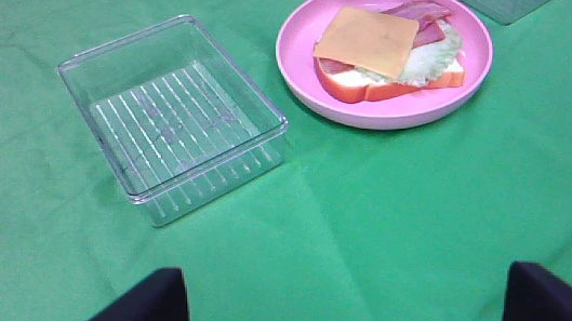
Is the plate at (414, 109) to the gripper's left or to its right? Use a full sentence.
Relative to the gripper, the plate at (414, 109) is on the right.

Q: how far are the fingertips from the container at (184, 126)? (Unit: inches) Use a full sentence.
Distance from the claw tips to the container at (184, 126) is estimated at 16.1 inches.

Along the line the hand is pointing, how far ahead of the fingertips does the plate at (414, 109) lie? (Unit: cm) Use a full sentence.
In the pointing direction, the distance still to close between the jaws and the plate at (414, 109) is 37.8 centimetres.

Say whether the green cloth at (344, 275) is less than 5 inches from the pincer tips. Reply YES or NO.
NO

